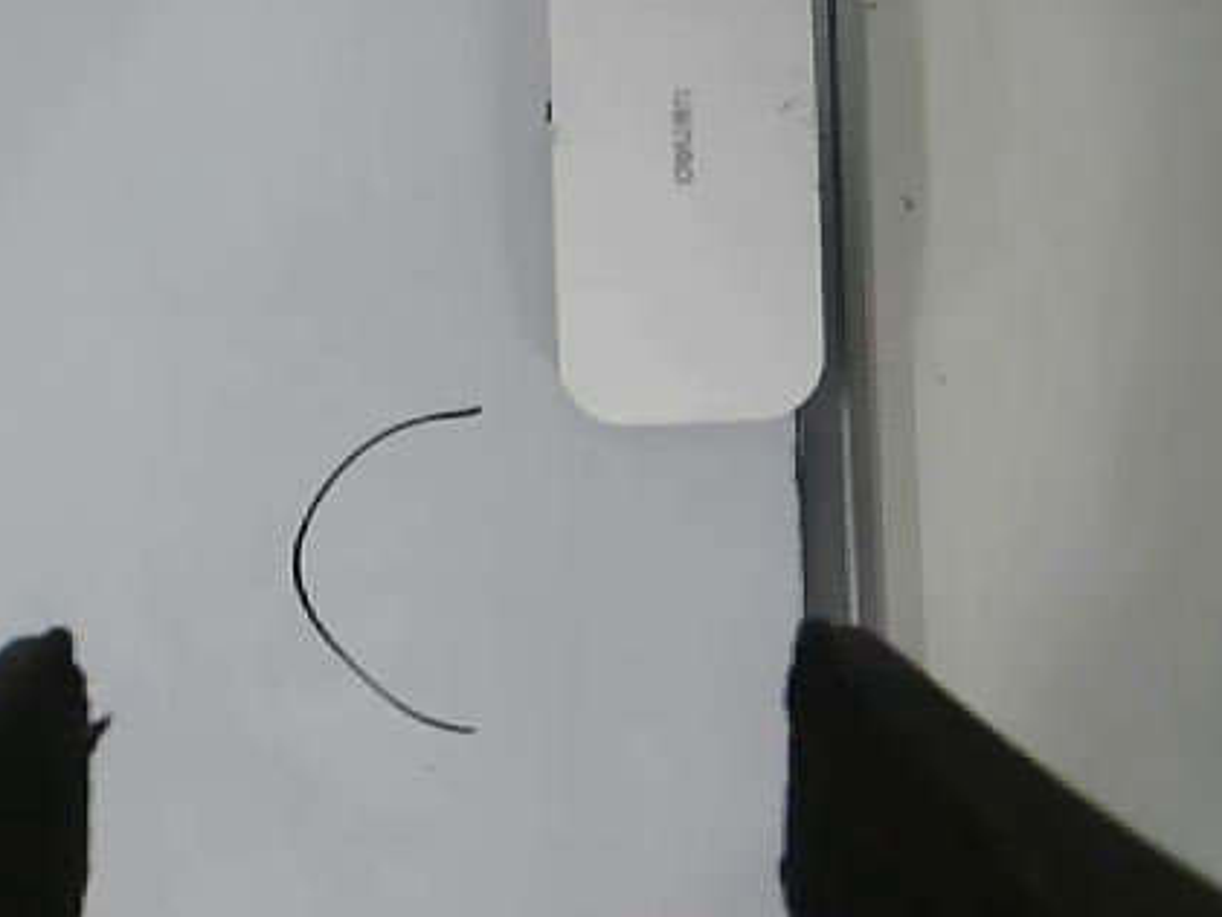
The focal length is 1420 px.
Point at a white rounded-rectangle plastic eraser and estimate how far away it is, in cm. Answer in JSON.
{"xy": [683, 56], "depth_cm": 33.3}
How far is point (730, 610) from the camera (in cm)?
35.0
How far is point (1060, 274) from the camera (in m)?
0.348
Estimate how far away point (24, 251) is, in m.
0.385
